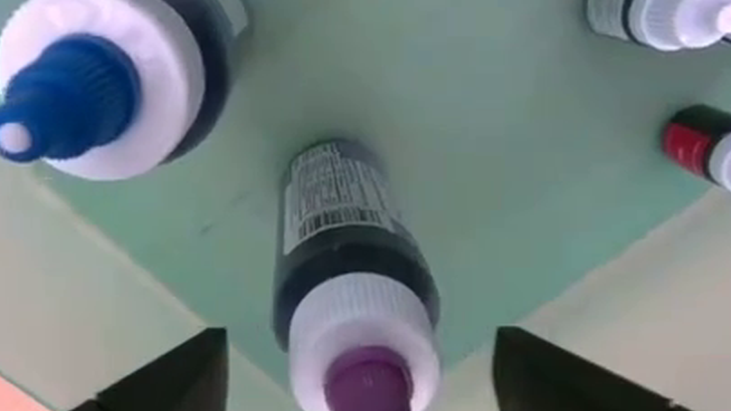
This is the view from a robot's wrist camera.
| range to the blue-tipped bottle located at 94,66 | 3 inches |
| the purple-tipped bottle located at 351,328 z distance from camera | 4 inches |
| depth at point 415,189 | 8 inches |
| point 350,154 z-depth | 7 inches |
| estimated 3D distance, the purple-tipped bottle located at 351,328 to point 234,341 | 5 inches |
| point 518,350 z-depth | 4 inches |
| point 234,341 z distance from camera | 8 inches |
